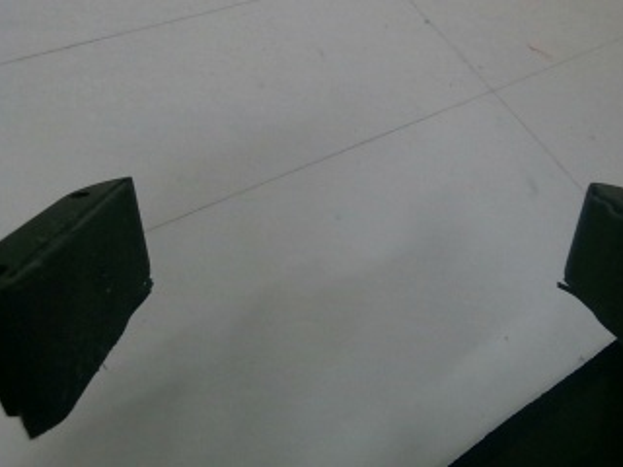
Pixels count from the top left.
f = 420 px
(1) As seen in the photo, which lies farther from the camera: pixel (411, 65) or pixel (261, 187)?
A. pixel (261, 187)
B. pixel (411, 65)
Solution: B
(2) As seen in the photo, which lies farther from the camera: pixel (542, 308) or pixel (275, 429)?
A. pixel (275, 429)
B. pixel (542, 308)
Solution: B
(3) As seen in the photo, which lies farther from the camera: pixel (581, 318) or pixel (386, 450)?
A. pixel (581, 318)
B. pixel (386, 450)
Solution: A
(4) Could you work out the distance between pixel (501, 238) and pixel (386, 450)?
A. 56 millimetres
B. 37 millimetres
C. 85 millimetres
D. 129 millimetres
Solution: C
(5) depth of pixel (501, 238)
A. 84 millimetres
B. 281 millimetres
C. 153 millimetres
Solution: C
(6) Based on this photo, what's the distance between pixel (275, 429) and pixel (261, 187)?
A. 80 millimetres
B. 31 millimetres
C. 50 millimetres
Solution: A
